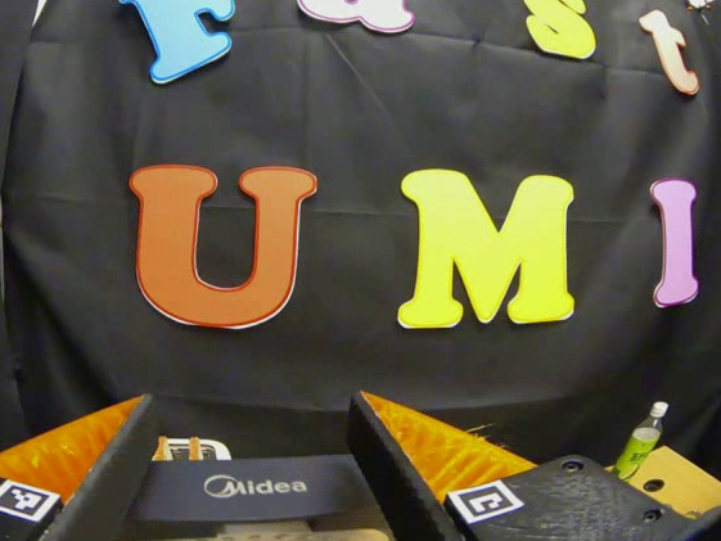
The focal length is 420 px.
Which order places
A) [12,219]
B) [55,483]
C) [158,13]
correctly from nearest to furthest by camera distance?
[55,483] → [12,219] → [158,13]

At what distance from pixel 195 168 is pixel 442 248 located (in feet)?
1.383

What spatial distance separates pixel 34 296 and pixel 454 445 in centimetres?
70.2

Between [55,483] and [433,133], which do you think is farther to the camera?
[433,133]

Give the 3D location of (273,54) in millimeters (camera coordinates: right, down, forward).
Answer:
(-134, -416, 594)

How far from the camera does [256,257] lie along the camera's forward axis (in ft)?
1.997

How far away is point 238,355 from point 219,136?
0.399m

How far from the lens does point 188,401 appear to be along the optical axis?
1.955 feet

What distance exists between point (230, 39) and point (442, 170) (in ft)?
1.479

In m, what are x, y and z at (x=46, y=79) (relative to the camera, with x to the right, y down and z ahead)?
(-0.544, -0.381, 0.489)

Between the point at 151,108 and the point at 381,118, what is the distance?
0.389 m

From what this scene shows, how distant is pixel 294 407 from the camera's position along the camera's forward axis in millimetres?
630

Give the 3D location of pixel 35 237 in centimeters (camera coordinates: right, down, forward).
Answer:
(-52.3, -4.7, 51.0)

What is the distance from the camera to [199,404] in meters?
0.600

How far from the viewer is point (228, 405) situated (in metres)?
0.610

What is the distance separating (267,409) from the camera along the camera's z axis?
622 mm

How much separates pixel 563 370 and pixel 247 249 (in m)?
0.616

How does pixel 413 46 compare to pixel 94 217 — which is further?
pixel 413 46

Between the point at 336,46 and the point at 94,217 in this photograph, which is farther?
the point at 336,46

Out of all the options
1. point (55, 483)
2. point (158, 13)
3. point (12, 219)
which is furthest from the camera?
point (158, 13)

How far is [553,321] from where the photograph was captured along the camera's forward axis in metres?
0.679

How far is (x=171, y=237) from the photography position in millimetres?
581

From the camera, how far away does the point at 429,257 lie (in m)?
0.656
